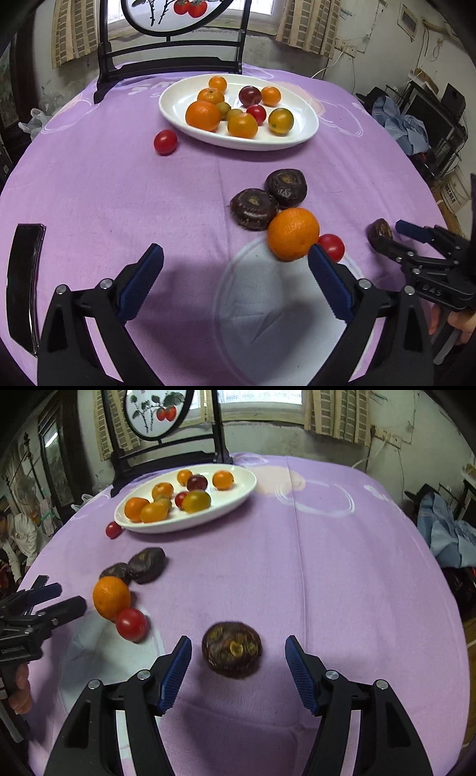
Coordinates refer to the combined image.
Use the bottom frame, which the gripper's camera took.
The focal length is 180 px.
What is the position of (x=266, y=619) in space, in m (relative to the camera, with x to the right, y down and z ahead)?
(0.024, 0.023, 0.153)

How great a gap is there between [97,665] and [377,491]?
58.6 cm

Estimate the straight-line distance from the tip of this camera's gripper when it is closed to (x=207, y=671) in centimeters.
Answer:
3.5

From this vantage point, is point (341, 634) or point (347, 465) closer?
point (341, 634)

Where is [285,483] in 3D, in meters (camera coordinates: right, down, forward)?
(0.089, -0.209, 0.299)

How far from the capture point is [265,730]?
10.1cm

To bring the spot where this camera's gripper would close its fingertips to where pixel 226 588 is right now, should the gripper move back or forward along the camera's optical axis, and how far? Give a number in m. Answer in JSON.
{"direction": "forward", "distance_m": 0.046}

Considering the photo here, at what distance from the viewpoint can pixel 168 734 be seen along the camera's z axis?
0.10 m

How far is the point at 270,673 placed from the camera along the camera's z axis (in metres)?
0.13

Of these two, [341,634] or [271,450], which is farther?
[271,450]

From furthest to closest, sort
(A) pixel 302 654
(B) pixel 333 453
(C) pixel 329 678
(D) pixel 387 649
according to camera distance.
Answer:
1. (B) pixel 333 453
2. (D) pixel 387 649
3. (A) pixel 302 654
4. (C) pixel 329 678

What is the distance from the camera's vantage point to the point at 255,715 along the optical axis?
108mm

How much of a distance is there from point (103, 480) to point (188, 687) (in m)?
1.73

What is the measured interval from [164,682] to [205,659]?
5.9 cm

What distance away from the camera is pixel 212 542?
0.713ft

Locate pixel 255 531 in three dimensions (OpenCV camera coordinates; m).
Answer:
(0.021, -0.077, 0.223)

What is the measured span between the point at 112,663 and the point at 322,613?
0.20 metres

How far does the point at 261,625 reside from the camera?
150 mm

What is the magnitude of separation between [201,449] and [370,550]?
1103mm

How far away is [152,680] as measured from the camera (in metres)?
0.07

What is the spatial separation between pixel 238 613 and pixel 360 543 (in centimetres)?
18.5

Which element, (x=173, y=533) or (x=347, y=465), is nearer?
(x=173, y=533)

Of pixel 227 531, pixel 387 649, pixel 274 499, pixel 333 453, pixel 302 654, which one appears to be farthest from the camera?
pixel 333 453

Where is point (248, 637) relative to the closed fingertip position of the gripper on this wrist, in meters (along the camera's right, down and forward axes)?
(0.005, -0.005, -0.004)

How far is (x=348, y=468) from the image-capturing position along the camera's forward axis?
0.38 m

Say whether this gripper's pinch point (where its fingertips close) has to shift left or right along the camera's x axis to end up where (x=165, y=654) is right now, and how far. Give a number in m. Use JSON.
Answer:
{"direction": "left", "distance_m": 0.063}

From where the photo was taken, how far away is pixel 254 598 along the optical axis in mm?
166
